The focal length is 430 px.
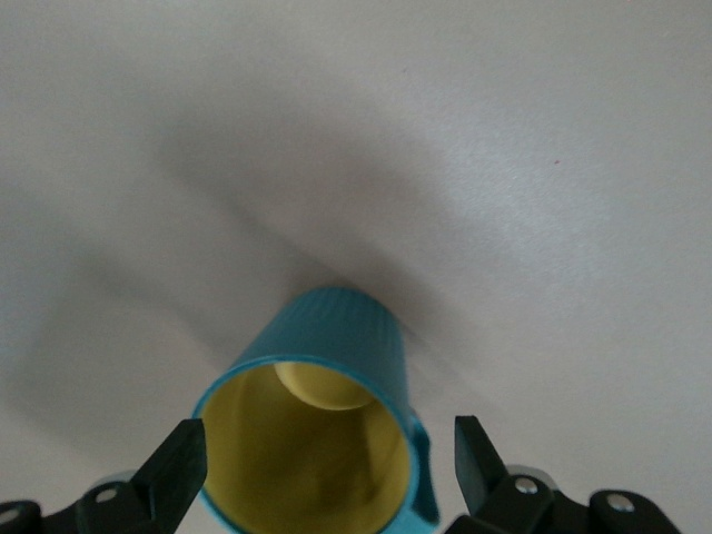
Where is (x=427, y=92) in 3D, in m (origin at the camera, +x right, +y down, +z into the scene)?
(0.031, -0.080, 0.196)

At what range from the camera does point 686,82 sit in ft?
0.61

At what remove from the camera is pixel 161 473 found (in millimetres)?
117

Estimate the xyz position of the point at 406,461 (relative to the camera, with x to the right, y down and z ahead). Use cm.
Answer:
(1.7, 7.0, 15.6)

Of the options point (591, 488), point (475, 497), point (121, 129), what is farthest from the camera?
point (591, 488)

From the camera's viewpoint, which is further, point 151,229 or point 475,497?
point 151,229

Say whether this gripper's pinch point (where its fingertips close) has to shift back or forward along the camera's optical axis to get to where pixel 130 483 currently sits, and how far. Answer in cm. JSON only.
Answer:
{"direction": "back", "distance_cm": 5.2}

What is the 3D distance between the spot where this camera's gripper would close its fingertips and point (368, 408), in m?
0.07

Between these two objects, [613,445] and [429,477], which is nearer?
[429,477]

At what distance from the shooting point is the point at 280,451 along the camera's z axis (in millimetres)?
200

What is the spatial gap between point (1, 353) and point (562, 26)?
0.34 m

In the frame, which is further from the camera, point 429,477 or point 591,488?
point 591,488

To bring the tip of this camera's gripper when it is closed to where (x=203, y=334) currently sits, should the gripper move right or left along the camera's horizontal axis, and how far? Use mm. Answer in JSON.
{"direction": "left", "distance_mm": 74}

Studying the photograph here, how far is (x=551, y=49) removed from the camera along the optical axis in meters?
0.19

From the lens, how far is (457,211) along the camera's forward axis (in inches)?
8.15

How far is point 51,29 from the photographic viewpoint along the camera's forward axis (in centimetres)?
20.5

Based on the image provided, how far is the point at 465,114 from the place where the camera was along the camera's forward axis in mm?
197

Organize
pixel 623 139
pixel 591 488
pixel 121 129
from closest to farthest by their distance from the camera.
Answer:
pixel 623 139 → pixel 121 129 → pixel 591 488

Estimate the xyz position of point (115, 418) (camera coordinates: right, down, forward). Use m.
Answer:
(-0.145, 0.089, 0.254)

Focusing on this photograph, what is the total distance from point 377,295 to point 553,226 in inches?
3.59

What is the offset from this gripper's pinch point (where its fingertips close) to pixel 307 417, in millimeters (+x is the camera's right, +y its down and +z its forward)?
(-16, 19, 62)

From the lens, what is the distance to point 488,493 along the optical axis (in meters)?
0.11

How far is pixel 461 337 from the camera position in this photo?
0.22 meters

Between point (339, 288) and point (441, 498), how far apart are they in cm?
13.7

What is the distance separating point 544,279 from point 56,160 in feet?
0.84

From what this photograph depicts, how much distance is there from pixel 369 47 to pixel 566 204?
116mm

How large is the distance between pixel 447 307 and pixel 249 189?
116 mm
